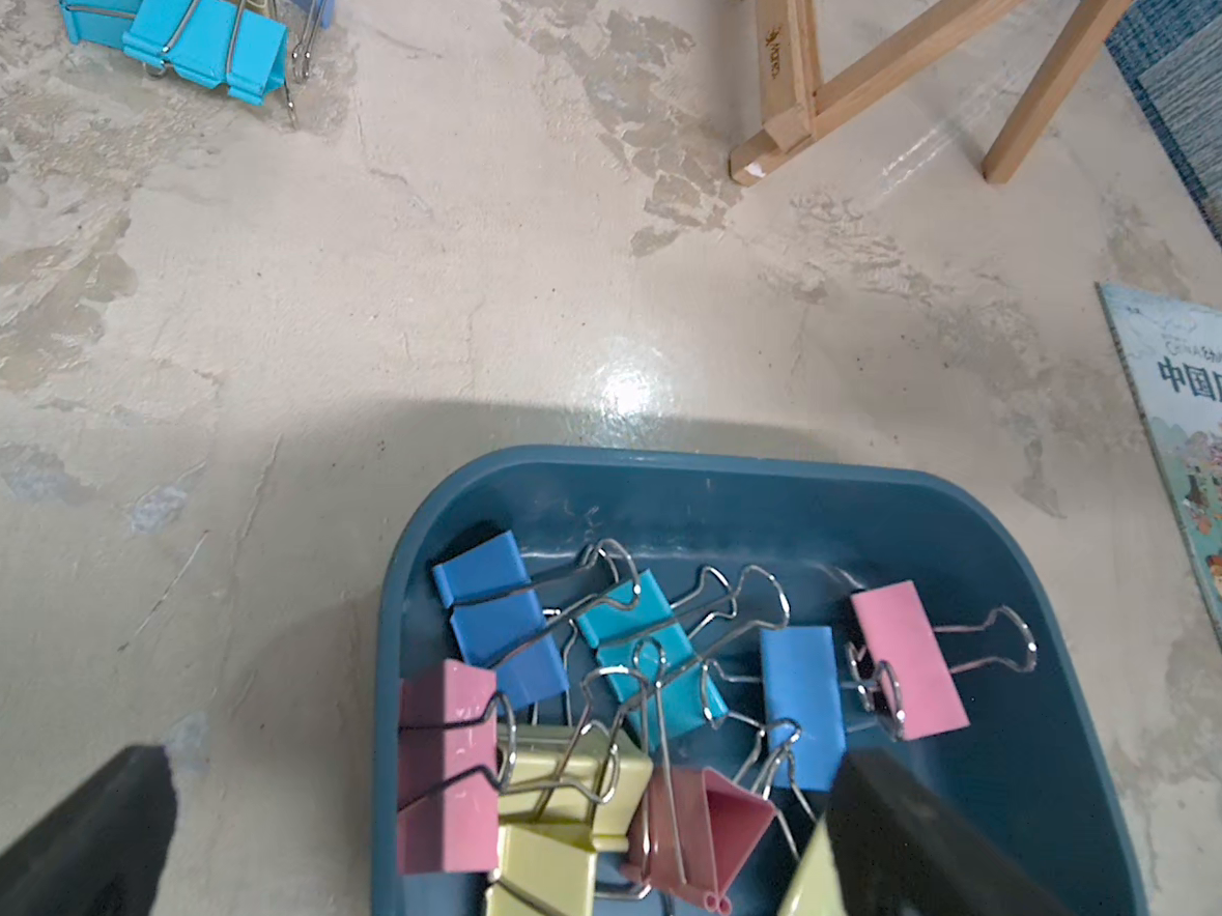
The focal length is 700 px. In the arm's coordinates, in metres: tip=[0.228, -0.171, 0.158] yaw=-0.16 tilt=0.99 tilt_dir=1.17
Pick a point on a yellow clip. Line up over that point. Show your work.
Yellow clip: pixel (815, 903)
Where the gripper would land: (396, 775)
Offset right in the image ≈ 0.144 m
Offset up in the image ≈ -0.034 m
Image right, in the arm's axes = (cos(yaw), sin(yaw)) = (cos(-0.16), sin(-0.16)) = (0.987, -0.159)
Image up, in the arm's axes = (-sin(yaw), cos(yaw)) = (0.159, 0.987)
Move = offset right × image right + offset up × image up = 0.144 × (0.987, -0.159) + (-0.034) × (0.159, 0.987) = (0.137, -0.056) m
New position = tip + move = (0.228, -0.171) + (0.137, -0.056) = (0.365, -0.227) m
Length of the move = √(0.137² + (-0.056)²) = 0.148 m
Lined up before moving (within 0.02 m)? 0.148 ≥ 0.02, so no
